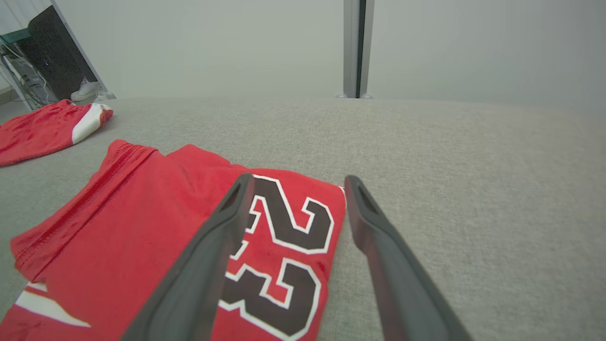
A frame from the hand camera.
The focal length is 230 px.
Does the surface at 381,115 appear deeper in the image than the surface at 485,314? Answer yes or no.
Answer:
Yes
From where this photo was taken, how far away is the surface at 458,220? Tell me briefly.
Answer:
About 16.8 cm from the camera.
From this vantage point, how far off is the surface at 473,23? Answer in a sentence.
Answer:
The depth is 46.0 cm.
In this picture, how far from the camera is the surface at 232,18? Tell me briefly.
Answer:
Roughly 59.8 cm from the viewpoint.
distance the surface at 485,314 and the surface at 258,25
Tell me briefly.
Answer:
About 68.1 cm, straight-line.
the surface at 186,72 vs the surface at 258,25, which is further away
Tell me briefly.
Answer:
the surface at 186,72
